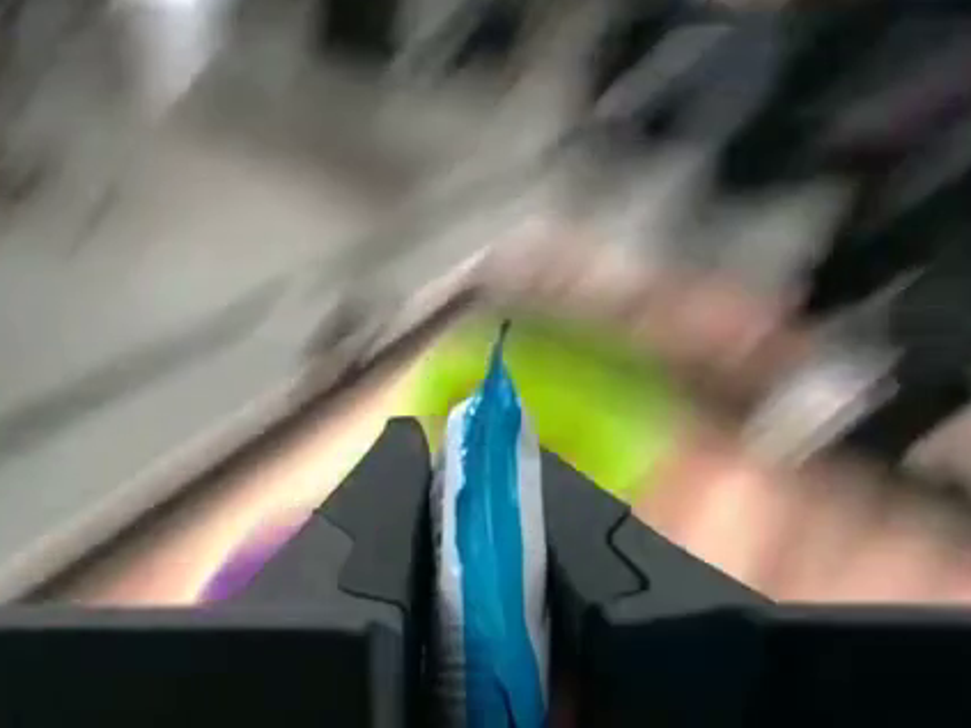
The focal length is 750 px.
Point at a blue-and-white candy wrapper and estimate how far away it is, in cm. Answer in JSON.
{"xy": [490, 662], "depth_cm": 6.3}
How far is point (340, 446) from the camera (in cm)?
59.8
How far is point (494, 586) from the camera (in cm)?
6.5
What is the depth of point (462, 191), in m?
3.40
